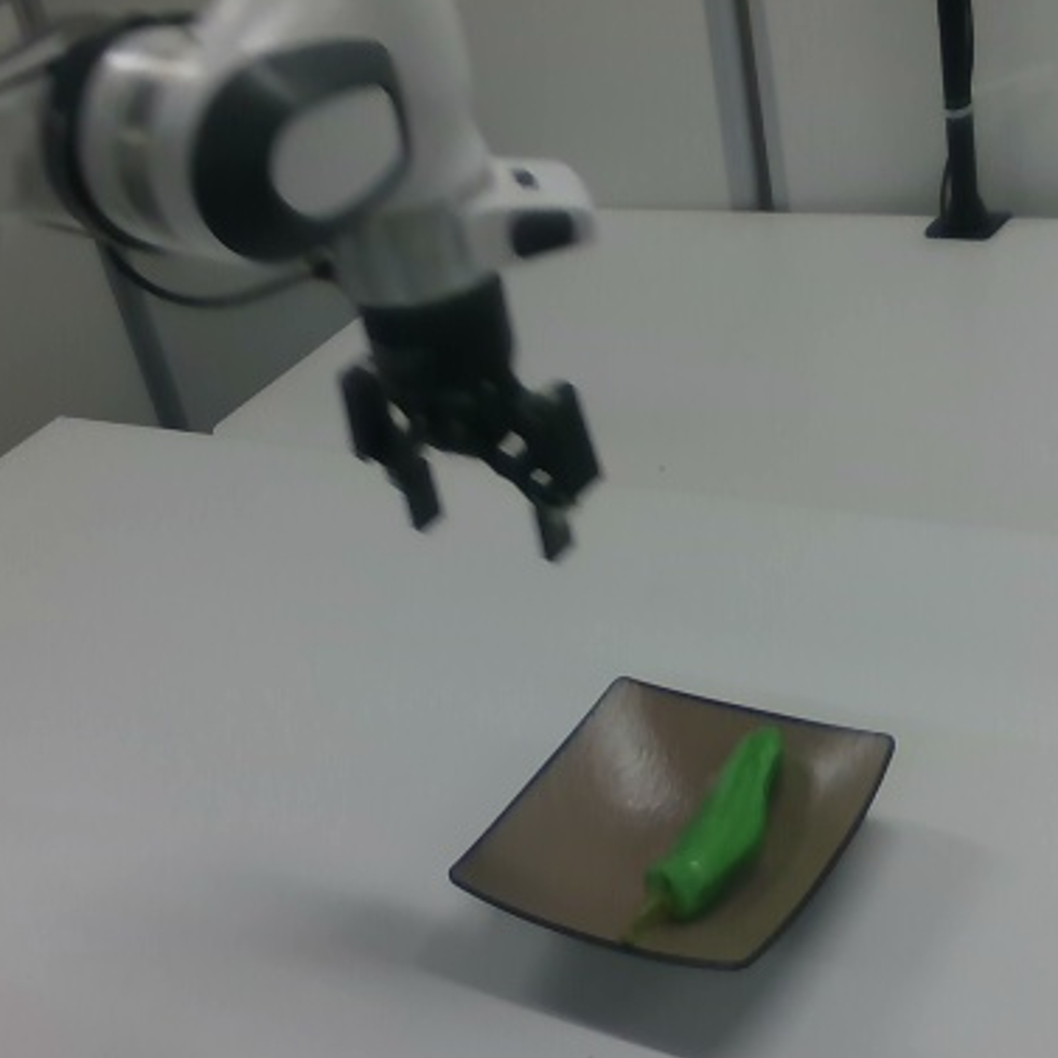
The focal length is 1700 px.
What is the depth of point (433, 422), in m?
0.898
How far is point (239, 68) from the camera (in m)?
0.689
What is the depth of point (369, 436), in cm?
93.4
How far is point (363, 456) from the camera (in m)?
0.945
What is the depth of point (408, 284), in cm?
80.8
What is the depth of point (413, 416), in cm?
89.1
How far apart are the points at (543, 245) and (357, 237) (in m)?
0.090
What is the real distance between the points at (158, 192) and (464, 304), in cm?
17.1
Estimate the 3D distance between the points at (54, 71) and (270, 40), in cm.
10.6
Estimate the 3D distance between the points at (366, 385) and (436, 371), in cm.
8.9
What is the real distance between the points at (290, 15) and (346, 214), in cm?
8.4
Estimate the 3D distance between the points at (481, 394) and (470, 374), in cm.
2.0
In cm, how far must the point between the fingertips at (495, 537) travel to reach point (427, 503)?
4.6
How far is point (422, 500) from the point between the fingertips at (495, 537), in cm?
4.7
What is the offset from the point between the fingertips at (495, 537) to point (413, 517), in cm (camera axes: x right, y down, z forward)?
-4.7, -1.1, 1.1
